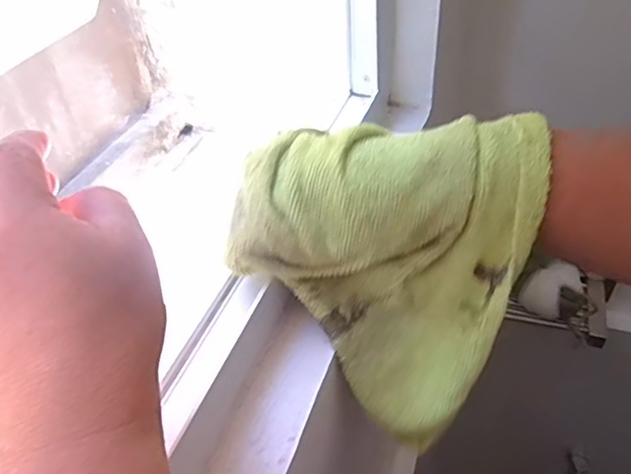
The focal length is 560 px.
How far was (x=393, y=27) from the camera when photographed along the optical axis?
0.458 m

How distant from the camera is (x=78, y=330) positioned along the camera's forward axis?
17.8 cm

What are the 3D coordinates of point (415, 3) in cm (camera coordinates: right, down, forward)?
(8.0, -18.5, 44.0)

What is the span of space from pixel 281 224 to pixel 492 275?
11.8 centimetres

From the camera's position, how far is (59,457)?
16.6cm

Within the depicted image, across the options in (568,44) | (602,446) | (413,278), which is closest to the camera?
(413,278)

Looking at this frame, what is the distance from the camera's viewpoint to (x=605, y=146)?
272mm

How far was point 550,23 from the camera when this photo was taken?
97.0cm

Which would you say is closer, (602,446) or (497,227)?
(497,227)

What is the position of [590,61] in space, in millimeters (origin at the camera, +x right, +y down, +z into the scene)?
(501, -320, 990)

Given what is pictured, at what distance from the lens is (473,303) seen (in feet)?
1.017

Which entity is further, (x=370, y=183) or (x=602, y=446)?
(x=602, y=446)

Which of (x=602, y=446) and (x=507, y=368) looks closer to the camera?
(x=602, y=446)

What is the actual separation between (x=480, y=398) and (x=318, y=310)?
4.635 feet

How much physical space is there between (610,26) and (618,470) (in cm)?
102.5

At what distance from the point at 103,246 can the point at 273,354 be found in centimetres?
14.4

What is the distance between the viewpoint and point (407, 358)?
0.328 metres

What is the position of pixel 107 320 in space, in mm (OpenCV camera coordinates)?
(-66, 27, 183)

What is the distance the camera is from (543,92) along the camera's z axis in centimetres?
112.3

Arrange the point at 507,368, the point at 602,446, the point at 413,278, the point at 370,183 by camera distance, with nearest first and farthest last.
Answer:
the point at 370,183 → the point at 413,278 → the point at 602,446 → the point at 507,368

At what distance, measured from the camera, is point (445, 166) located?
0.887 feet

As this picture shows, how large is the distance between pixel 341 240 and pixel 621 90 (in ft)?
3.084

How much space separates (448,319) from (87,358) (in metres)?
0.203
